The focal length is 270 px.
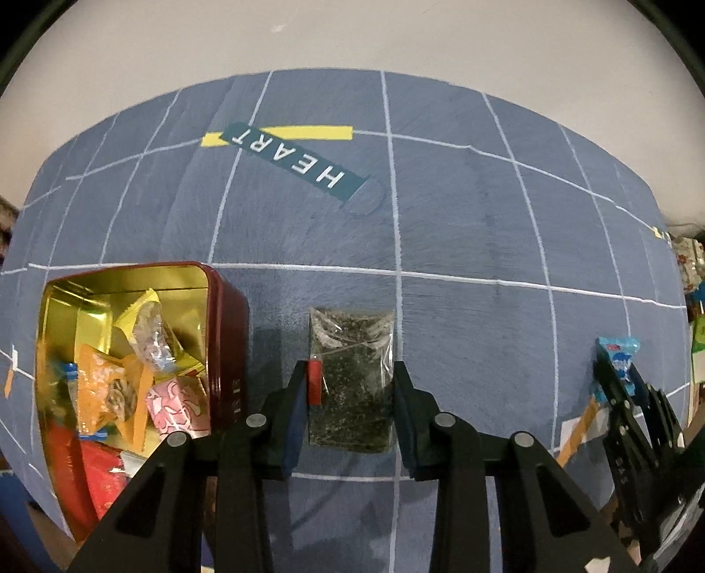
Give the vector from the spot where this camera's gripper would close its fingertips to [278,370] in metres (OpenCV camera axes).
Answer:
(-0.042, 0.006, 0.018)

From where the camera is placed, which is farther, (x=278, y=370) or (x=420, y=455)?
(x=278, y=370)

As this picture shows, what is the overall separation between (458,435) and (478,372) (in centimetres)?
9.5

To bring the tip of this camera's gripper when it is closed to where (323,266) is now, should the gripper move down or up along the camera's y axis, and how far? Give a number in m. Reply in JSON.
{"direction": "up", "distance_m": 0.055}

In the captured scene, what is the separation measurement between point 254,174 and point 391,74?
200 mm

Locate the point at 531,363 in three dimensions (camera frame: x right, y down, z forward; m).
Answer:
(0.124, 0.044, 0.154)

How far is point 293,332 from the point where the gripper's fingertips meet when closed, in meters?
0.044

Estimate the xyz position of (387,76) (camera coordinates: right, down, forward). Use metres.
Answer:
(0.039, -0.245, 0.220)

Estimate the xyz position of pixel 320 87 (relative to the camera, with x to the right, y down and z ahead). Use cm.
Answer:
(-3.1, -21.3, 21.1)

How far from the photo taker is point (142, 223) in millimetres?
168

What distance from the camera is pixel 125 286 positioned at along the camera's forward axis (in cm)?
13.3

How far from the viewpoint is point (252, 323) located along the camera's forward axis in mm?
154

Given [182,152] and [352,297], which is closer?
[352,297]

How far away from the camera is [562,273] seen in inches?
6.78

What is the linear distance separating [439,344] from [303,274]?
9.2 centimetres

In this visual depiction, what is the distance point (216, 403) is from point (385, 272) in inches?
4.67

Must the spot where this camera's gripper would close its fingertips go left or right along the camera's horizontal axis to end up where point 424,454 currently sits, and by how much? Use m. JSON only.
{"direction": "right", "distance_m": 0.021}

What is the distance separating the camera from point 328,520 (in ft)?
0.407

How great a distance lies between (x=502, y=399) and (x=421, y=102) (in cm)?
26.9

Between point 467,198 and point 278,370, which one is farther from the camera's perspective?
point 467,198

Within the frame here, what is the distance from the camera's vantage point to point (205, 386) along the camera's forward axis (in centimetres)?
13.9

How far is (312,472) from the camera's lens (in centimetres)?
13.3

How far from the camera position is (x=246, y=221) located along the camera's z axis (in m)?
0.170

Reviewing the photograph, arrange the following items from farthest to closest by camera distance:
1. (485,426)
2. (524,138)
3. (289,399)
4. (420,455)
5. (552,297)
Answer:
(524,138), (552,297), (485,426), (289,399), (420,455)

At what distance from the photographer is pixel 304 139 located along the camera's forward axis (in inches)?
7.51

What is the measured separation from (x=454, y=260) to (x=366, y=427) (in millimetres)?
120

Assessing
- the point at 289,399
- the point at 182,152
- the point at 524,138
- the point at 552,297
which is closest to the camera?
the point at 289,399
